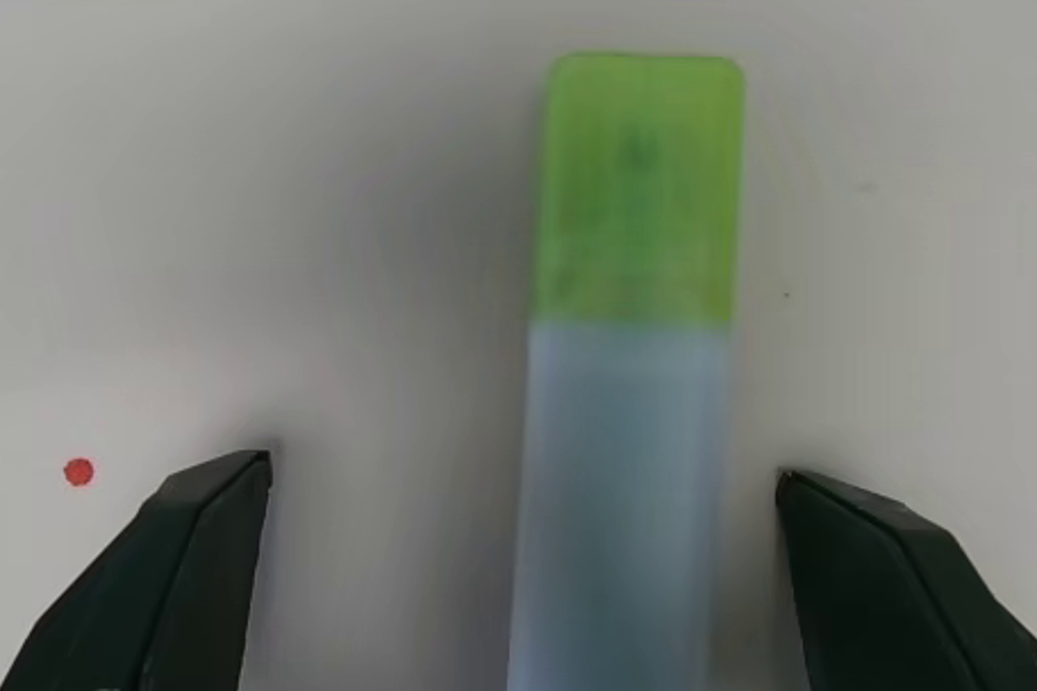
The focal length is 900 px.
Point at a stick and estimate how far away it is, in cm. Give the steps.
Location: (628, 460)
Edges: (524, 444), (723, 457)
Size in pixels = sqrt((723 - 524)**2 + (457 - 444)**2) = 199 px
Physical size ~ 2.5 cm
Distance from the camera = focal length * physical size / size in pixels = 900 * 2.5 / 199 = 11.3 cm
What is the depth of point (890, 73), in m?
0.113
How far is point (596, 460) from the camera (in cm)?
10.9
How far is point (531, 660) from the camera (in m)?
0.113
